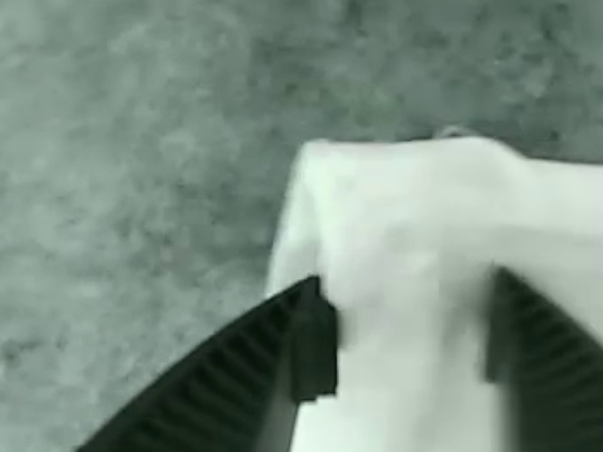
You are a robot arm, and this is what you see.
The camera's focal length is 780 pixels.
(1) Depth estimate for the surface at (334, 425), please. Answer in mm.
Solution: roughly 127 mm
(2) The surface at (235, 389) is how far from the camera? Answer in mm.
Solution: roughly 105 mm
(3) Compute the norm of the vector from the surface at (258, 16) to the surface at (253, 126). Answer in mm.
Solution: roughly 17 mm
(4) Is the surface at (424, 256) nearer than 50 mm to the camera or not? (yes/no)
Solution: no
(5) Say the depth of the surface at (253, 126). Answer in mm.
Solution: roughly 121 mm
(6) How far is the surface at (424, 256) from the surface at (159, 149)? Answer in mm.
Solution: roughly 44 mm
